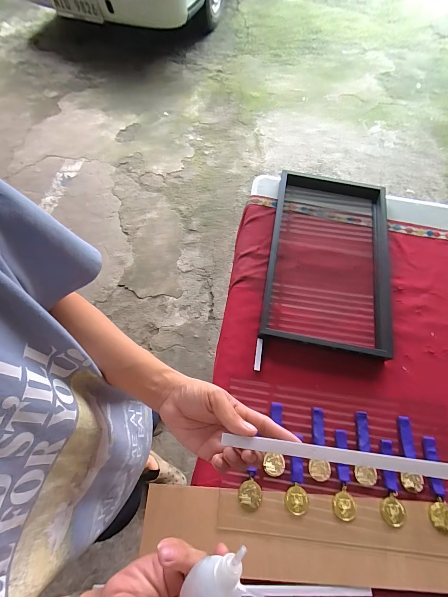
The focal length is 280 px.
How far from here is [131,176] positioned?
1.92m

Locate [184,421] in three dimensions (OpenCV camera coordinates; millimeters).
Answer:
(-46, 147, 329)

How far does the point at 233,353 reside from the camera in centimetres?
72.1

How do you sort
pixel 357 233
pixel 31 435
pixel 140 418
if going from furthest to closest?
1. pixel 357 233
2. pixel 140 418
3. pixel 31 435

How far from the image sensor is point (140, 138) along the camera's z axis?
6.909ft

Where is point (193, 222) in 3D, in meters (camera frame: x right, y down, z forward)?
(-0.197, -0.489, 1.767)

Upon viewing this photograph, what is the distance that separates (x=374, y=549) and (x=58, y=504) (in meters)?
0.61

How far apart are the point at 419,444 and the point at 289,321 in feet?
1.38

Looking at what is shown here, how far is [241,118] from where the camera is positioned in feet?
7.20

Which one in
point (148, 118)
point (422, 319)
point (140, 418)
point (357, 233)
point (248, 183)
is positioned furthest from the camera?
point (148, 118)

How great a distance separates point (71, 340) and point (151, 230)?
5.038 feet

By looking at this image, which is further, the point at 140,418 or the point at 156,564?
the point at 140,418

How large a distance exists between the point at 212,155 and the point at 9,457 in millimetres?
2141

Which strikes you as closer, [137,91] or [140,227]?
[140,227]

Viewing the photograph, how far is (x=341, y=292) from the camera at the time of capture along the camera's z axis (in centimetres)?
80.3

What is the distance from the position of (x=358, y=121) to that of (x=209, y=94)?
126.7 centimetres

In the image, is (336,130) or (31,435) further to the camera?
(336,130)

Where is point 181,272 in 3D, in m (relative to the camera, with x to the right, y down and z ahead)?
(-0.251, -0.151, 1.616)

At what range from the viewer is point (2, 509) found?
0.798 ft

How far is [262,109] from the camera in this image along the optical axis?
7.688 feet

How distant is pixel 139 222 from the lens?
1745 mm

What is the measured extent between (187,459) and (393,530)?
0.87 m

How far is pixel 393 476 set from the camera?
613mm
